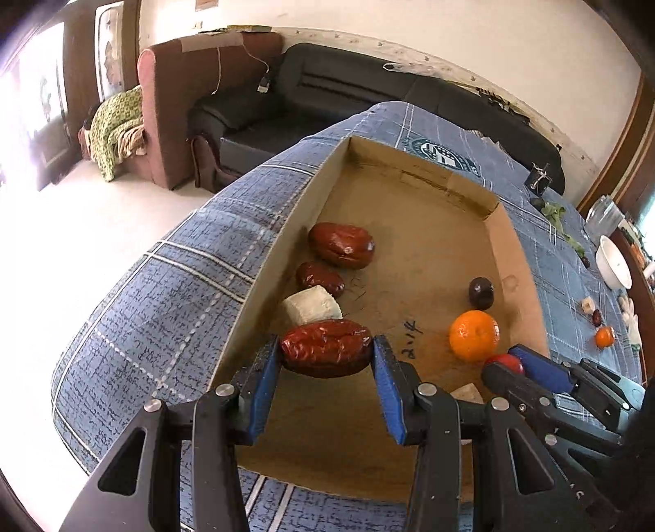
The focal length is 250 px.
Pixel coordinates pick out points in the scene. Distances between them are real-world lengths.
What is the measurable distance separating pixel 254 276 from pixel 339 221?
89 mm

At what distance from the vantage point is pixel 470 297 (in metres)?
0.176

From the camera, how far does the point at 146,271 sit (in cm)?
14.4

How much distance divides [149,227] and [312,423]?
1.408 metres

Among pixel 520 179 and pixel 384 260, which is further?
pixel 520 179

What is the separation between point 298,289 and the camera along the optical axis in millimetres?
157

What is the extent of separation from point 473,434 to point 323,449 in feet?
0.259

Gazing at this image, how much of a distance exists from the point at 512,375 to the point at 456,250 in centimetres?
14.2

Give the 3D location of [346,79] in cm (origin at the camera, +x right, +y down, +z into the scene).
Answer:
(10.9, -108.6, 108.0)

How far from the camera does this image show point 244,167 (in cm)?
107.4

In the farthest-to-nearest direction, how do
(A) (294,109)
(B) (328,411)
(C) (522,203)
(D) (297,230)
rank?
(A) (294,109) → (C) (522,203) → (D) (297,230) → (B) (328,411)

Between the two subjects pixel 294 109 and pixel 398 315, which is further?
pixel 294 109

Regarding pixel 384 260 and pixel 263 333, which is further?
pixel 384 260

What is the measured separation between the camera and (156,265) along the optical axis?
14.9 centimetres

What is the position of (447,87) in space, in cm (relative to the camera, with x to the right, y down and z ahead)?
(63.2, -98.4, 93.2)

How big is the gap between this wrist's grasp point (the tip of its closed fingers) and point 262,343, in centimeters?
3.5

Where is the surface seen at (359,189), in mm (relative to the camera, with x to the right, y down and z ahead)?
(33, -88, 246)

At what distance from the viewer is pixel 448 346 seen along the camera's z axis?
0.513 ft

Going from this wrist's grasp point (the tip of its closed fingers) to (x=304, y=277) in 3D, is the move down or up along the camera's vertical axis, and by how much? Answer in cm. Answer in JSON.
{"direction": "up", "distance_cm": 3.4}

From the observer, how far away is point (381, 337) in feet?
0.373

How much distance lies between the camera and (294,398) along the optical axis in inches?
4.80

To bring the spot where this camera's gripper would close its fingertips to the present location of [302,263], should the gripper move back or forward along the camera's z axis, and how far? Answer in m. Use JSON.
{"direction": "forward", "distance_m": 0.041}

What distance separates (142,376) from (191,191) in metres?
1.495

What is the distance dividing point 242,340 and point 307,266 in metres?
0.065

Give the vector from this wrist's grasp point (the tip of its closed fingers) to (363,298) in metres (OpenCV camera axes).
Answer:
(0.025, -0.019, 0.037)

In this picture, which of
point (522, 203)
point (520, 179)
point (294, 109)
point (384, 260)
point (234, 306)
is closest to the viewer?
point (234, 306)

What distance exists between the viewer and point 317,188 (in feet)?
0.631
